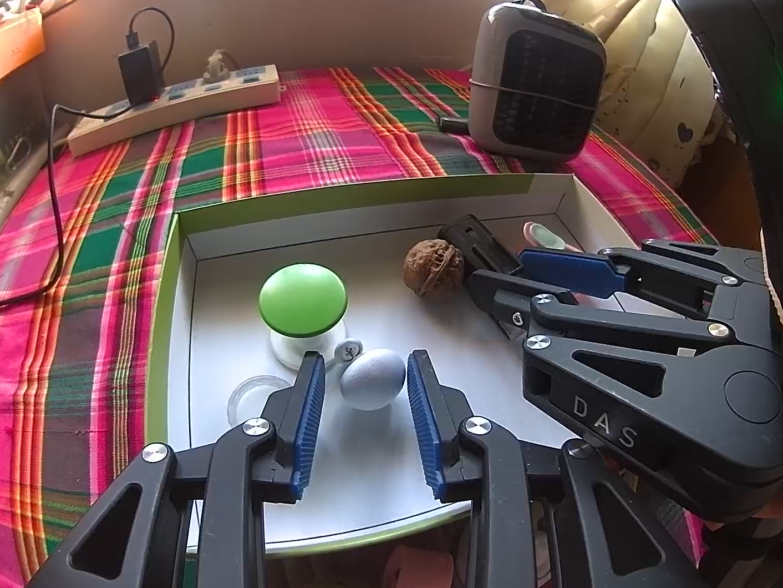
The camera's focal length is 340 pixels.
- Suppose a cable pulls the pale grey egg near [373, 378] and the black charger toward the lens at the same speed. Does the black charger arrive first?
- No
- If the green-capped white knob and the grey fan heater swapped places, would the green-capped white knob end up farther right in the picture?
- Yes
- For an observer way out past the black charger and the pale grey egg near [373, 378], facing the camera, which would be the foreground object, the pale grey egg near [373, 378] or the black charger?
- The black charger
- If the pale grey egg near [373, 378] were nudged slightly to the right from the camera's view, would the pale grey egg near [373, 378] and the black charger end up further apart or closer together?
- Further apart
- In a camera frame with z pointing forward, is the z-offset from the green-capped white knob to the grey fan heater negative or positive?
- Positive
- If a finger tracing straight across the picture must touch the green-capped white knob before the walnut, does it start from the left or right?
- Left
